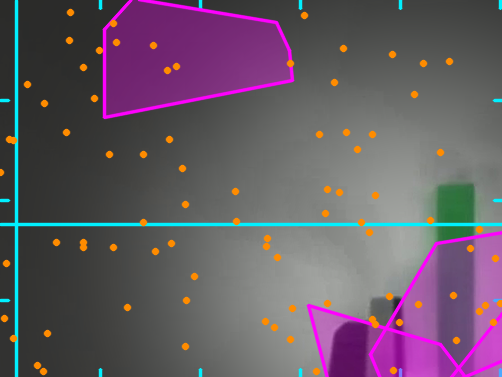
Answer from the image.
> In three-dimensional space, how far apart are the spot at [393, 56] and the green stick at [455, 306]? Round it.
approx 2 inches
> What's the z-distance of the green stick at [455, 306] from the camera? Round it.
6 inches from the camera.
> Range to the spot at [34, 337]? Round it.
Depth: 7 inches.
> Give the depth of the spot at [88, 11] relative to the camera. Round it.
Close to 7 inches.
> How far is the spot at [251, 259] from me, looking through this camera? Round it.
About 7 inches from the camera.
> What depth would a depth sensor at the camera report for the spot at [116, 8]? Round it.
It's 7 inches away.
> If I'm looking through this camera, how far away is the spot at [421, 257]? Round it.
Roughly 6 inches from the viewpoint.
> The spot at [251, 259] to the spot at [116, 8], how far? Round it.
Straight line: 2 inches.
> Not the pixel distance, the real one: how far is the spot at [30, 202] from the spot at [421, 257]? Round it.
Looks like 3 inches.
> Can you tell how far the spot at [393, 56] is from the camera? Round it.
I'd estimate 6 inches.
